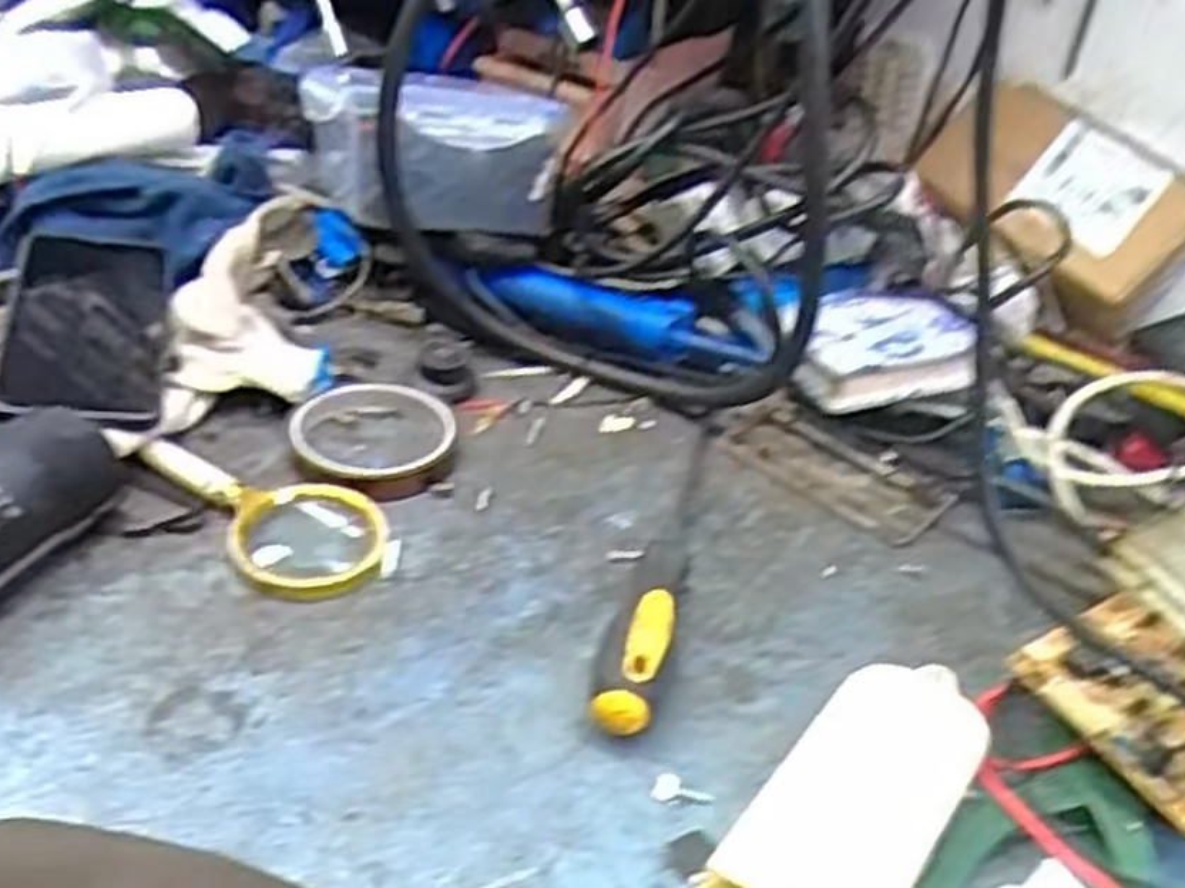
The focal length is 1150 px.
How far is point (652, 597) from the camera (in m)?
0.54
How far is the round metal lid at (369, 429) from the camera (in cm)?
61.9
